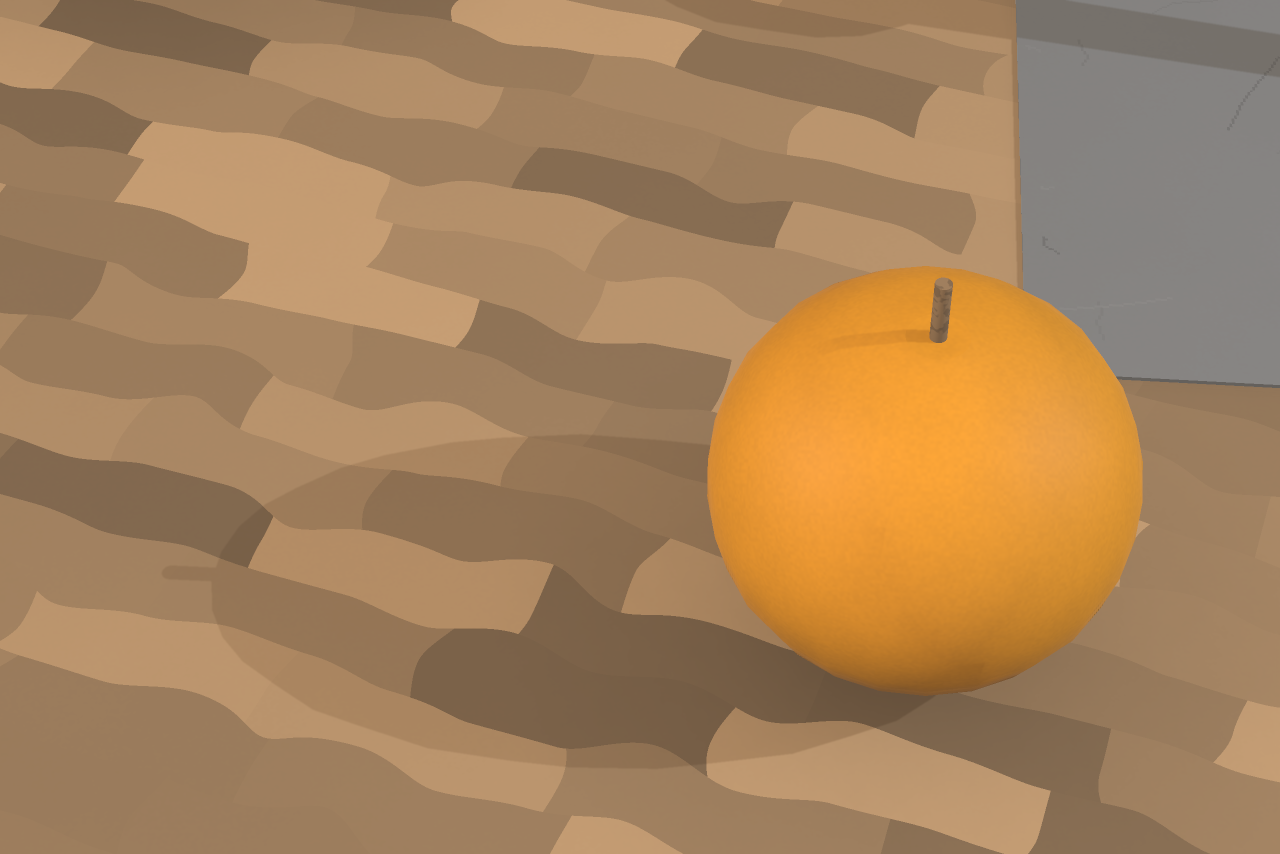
Between the spot at pixel (x=882, y=547) and the spot at pixel (x=834, y=254), the nearer to the camera turns out to be the spot at pixel (x=882, y=547).
For the spot at pixel (x=1077, y=489) versus the spot at pixel (x=728, y=360), closer to the camera is the spot at pixel (x=1077, y=489).
The camera sees the spot at pixel (x=146, y=414) at a depth of 17 inches.
From the viewpoint of this photo, the spot at pixel (x=697, y=457) is 17 inches away.
The z-distance from the camera to the spot at pixel (x=942, y=663) is 15 inches.
